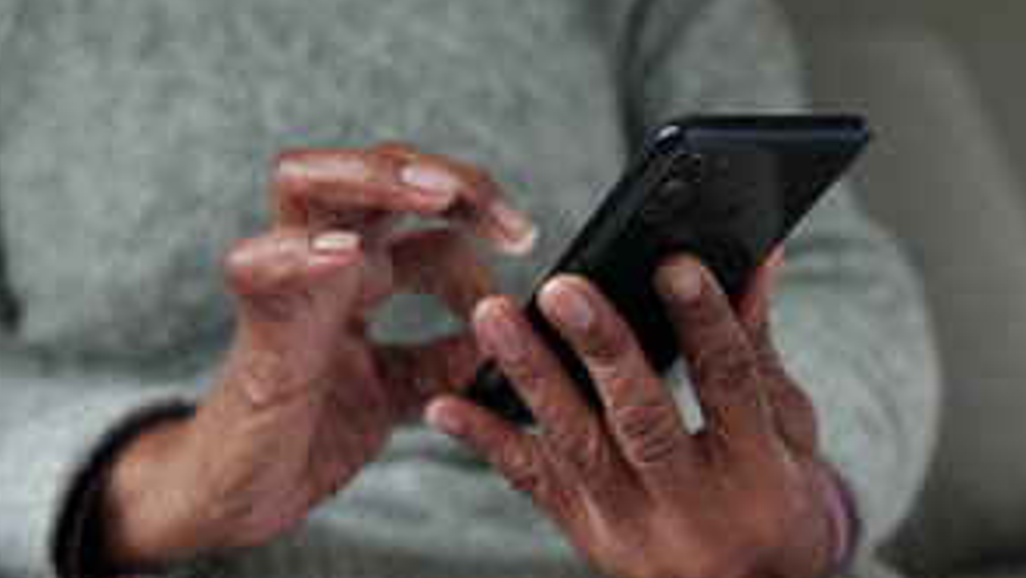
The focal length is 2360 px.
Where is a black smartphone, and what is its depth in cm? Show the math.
Position in the image: (691, 215)
Edges: (467, 397), (856, 117)
Apparent span = √((856 - 467)² + (397 - 117)²) = 479 px
True span ≈ 14.5 cm
Depth = focal length × true span / apparent span = 2360 × 14.5 / 479 = 71.4 cm
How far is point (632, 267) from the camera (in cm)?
73.5
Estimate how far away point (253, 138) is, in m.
0.884
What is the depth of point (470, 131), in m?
0.897
